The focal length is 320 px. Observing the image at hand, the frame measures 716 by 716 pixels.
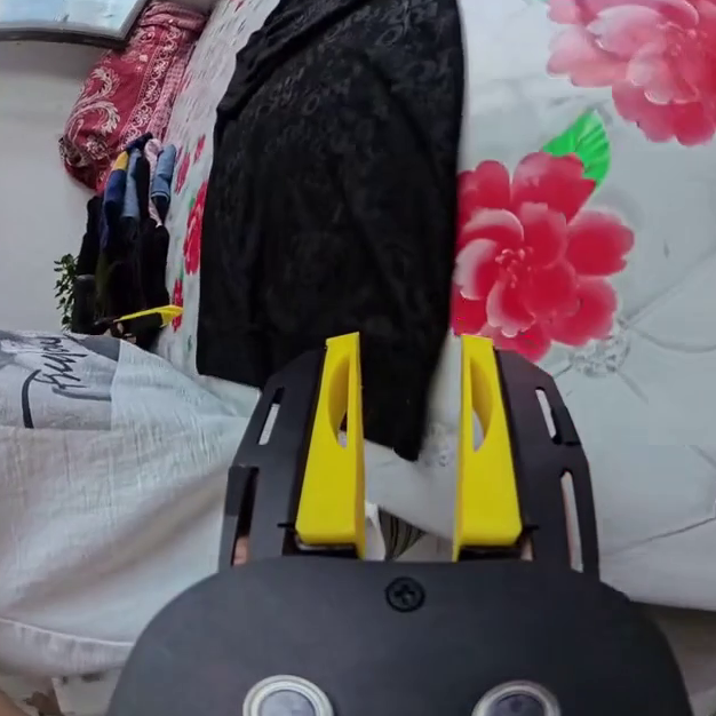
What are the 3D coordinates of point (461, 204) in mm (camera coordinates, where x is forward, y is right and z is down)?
(170, 59, -91)

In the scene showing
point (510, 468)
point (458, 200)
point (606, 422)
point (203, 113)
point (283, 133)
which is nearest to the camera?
point (510, 468)

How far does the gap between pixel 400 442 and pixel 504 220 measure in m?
0.146

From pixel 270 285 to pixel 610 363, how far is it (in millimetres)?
295

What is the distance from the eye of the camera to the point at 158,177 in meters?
0.755

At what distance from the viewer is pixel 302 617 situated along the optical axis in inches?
1.71

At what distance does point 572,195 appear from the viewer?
124mm

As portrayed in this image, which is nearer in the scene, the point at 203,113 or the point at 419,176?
the point at 419,176

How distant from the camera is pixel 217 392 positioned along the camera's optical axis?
0.444 meters

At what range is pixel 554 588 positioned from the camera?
4.1cm

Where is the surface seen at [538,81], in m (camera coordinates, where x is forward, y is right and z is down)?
(0.125, 0.100, -0.161)

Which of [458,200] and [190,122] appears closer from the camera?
[458,200]

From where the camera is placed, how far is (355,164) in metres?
0.223

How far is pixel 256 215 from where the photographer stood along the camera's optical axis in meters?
0.342

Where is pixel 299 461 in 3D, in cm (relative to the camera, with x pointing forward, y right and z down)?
(7.7, -1.5, 2.5)

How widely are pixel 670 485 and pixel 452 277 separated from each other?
16.0 centimetres

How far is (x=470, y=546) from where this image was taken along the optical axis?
0.190ft

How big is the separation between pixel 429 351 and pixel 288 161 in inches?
9.94

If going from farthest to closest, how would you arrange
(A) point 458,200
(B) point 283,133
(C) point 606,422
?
(B) point 283,133, (A) point 458,200, (C) point 606,422

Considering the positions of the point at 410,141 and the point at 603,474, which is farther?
the point at 410,141

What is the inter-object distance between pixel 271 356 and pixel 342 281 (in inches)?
4.85

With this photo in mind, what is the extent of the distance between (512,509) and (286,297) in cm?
27.0

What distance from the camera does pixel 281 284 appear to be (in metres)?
0.302
